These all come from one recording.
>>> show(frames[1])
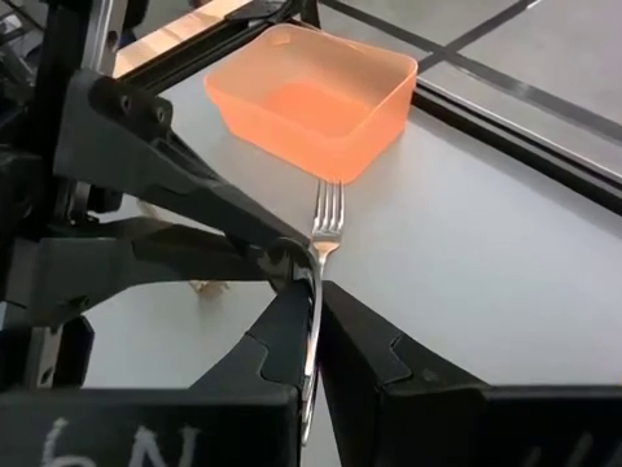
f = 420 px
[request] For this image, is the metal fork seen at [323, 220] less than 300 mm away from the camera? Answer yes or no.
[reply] no
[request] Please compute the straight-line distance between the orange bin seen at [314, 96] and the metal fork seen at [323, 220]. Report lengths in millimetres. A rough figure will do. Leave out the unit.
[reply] 182
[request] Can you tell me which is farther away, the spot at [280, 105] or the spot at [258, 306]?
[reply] spot at [280, 105]
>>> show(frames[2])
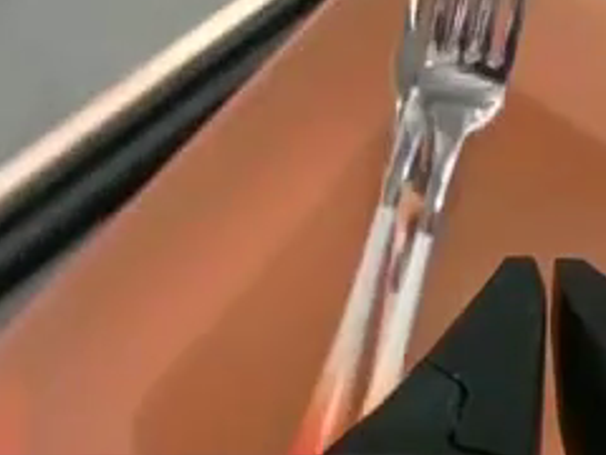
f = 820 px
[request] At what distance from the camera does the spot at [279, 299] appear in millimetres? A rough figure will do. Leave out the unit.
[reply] 259
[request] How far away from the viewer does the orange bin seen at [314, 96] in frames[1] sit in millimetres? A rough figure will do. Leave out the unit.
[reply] 483
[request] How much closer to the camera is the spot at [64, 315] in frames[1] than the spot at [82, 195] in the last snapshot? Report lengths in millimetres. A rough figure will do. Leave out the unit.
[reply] 155
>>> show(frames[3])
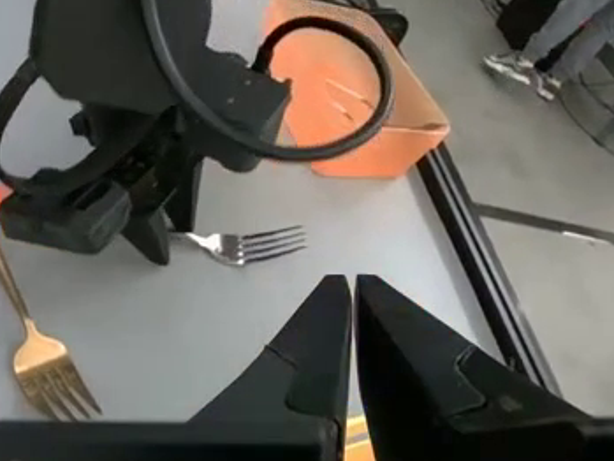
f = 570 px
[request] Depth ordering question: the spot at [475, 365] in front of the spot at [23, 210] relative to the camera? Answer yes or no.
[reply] yes
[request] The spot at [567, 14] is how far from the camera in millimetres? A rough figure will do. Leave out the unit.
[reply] 2885
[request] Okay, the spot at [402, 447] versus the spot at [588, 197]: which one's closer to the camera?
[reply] spot at [402, 447]
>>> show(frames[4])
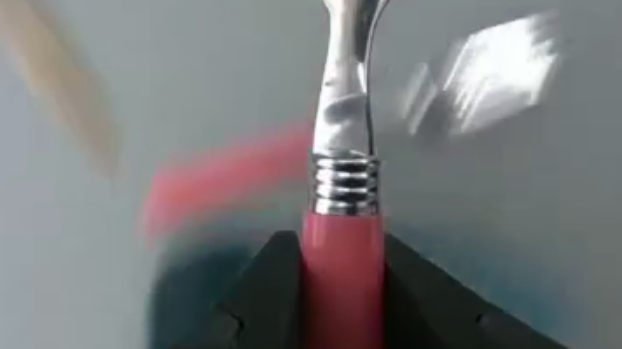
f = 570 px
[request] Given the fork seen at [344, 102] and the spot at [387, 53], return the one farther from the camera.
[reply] spot at [387, 53]
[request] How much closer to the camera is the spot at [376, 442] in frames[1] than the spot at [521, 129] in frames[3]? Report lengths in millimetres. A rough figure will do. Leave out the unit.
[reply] 2691
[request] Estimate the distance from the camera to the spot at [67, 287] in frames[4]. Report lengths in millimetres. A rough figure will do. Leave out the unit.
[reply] 290
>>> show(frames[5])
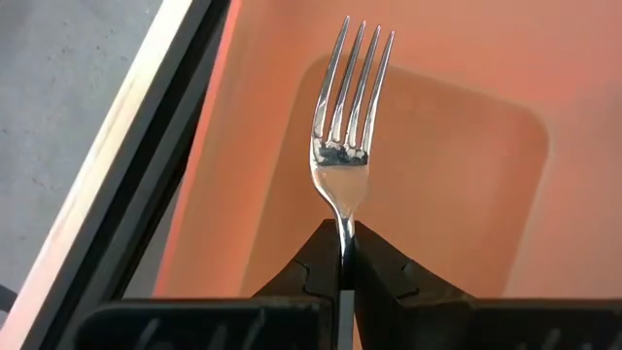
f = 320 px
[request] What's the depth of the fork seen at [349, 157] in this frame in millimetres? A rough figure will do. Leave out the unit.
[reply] 97
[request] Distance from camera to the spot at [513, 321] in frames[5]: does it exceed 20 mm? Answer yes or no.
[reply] yes
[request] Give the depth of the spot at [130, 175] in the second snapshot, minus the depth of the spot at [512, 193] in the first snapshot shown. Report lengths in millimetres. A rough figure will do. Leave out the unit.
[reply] -86
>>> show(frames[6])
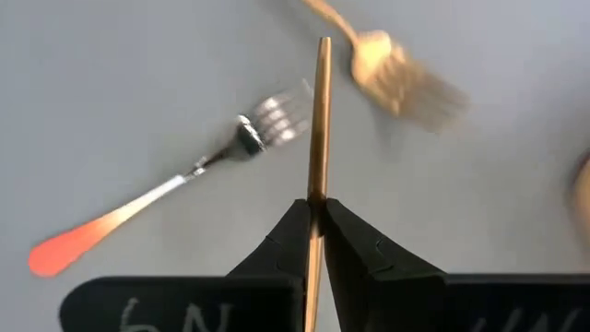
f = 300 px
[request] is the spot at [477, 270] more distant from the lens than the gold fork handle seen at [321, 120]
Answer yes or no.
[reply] yes
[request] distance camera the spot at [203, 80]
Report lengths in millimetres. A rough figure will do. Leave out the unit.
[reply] 156
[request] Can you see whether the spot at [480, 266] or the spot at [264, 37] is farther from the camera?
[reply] spot at [480, 266]
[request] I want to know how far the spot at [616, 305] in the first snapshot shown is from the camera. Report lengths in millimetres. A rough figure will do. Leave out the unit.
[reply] 300
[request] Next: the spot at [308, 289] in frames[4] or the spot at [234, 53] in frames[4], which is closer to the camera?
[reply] spot at [308, 289] in frames[4]
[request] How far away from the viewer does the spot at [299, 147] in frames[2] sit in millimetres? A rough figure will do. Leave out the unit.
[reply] 256
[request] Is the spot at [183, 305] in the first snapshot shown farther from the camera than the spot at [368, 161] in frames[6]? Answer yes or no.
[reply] yes
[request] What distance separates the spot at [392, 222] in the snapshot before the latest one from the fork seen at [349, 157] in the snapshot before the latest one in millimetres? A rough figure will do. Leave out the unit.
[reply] 46
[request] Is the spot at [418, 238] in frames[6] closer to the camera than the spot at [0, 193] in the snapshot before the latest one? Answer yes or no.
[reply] yes
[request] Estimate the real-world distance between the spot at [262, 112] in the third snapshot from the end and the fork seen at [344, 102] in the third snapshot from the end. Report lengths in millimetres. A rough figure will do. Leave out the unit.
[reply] 185
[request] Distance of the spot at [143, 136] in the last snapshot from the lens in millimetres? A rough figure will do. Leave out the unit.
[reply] 158
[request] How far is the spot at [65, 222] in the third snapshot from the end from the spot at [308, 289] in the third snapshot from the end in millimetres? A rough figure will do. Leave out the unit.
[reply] 238
